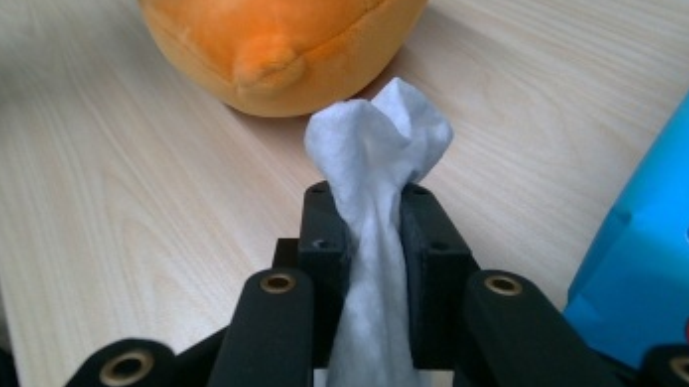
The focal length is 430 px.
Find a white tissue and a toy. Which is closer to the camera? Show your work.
White tissue: at (378, 139), depth ≈ 9.6 cm
Toy: at (282, 20), depth ≈ 16.3 cm
Comparison: 9.6 < 16.3
Answer: white tissue
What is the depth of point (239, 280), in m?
0.182
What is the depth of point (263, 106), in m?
0.185
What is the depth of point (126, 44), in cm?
31.6
